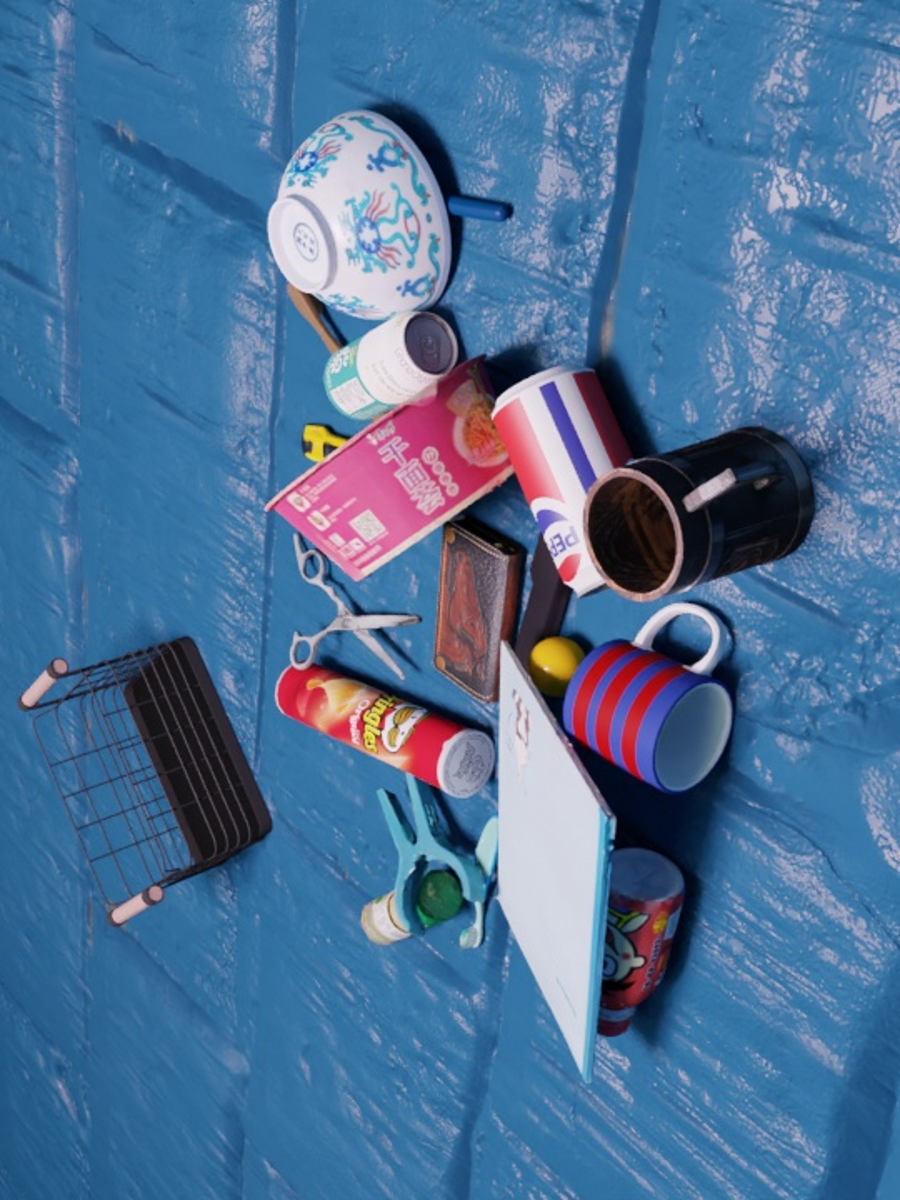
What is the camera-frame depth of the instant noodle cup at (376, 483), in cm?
100.8
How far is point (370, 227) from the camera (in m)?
1.001
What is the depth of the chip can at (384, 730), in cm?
119.9
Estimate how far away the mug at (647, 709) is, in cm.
94.7
